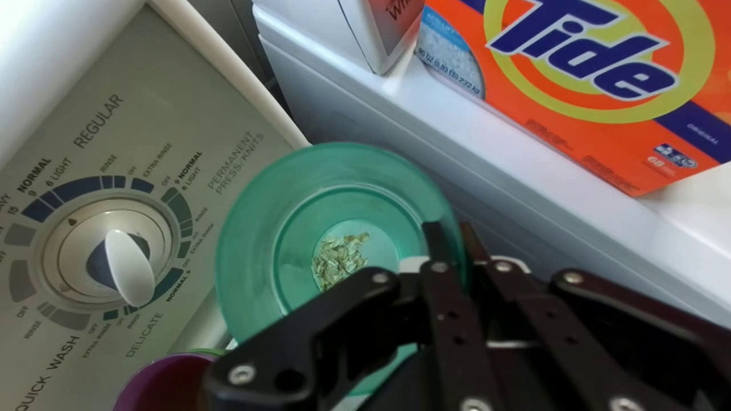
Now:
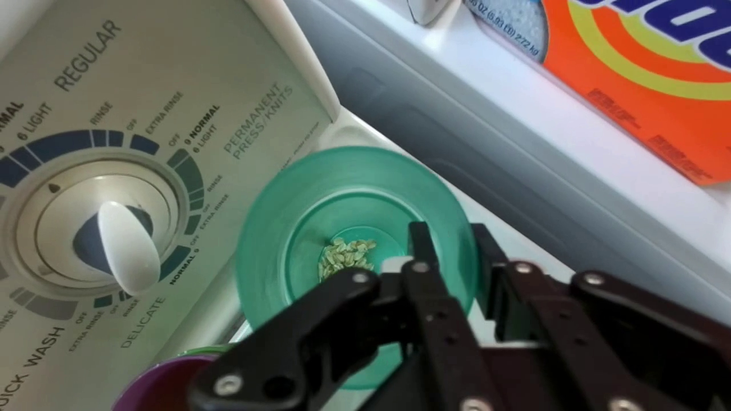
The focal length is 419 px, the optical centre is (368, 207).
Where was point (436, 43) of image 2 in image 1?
[393, 89]
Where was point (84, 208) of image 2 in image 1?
[95, 236]
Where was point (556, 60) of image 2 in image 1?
[494, 97]
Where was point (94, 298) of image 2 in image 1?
[103, 311]
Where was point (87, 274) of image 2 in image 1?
[97, 290]
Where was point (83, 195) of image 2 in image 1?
[94, 226]
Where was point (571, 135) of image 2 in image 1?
[515, 160]
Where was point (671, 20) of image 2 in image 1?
[569, 62]
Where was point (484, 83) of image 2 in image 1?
[436, 119]
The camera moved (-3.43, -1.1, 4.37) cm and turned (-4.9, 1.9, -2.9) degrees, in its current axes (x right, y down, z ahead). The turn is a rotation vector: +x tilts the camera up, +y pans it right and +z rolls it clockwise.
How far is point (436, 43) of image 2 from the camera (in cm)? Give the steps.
Same point in image 1: (393, 89)
Lens distortion: small
Corrected for the turn = (393, 89) rotated by (4.9, -1.9, 2.9) degrees = (387, 51)
Disparity in x = 387 - 436 = -49 px
Pixels from centre = 387 - 368 = 19 px
Depth = (focal length * move right - pixels from centre * move ahead) / disparity = (419 * (-3.43) - 19 * 4.37) / (-49) = (-1437.17 - 83.03) / (-49) = -1520.2 / (-49) = 31.0 cm
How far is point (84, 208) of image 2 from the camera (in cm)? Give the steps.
Same point in image 1: (95, 236)
Lens distortion: small
Corrected for the turn = (95, 236) rotated by (4.9, -1.9, 2.9) degrees = (75, 186)
Disparity in y = 186 - 208 = -22 px
Pixels from centre = 186 - 207 = -21 px
Depth = (focal length * move down - pixels from centre * move ahead) / disparity = (419 * (-1.1) - (-21) * 4.37) / (-22) = (-460.9 - (-91.77)) / (-22) = -369.13 / (-22) = 16.8 cm
